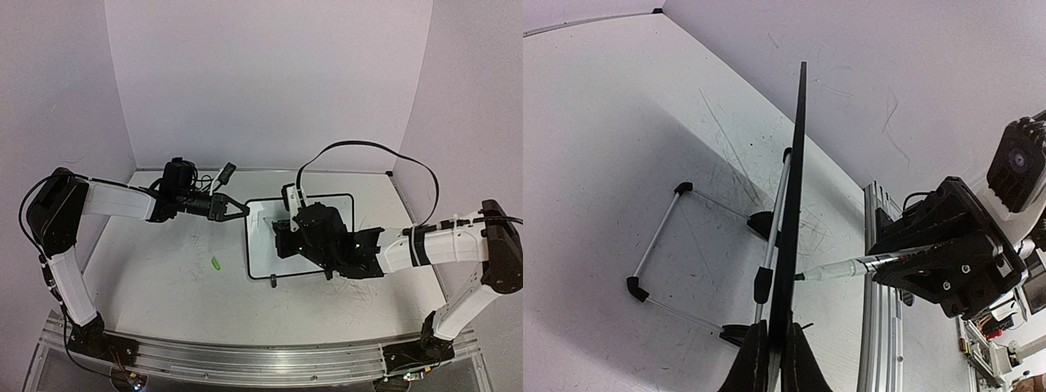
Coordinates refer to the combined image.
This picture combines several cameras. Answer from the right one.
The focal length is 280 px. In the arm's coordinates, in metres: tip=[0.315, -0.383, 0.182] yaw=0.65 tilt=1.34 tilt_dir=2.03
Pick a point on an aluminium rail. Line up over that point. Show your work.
Aluminium rail: pixel (883, 327)
Going straight down, the gripper lands at: (650, 371)
Offset right in the picture ≈ 0.361 m
Offset up in the picture ≈ 0.118 m
Picture right, in the arm's axes = (cos(yaw), sin(yaw)) = (cos(0.65), sin(0.65)) = (0.796, 0.605)
Picture up, in the arm's axes = (-sin(yaw), cos(yaw)) = (-0.605, 0.796)
Move = offset right × picture right + offset up × picture up = 0.361 × (0.796, 0.605) + 0.118 × (-0.605, 0.796) = (0.216, 0.312) m
Target = tip + move = (0.315, -0.383) + (0.216, 0.312) = (0.531, -0.071) m
Distance to move = √(0.216² + 0.312²) = 0.379 m
Lined up already (within 0.02 m)? 0.379 ≥ 0.02, so no
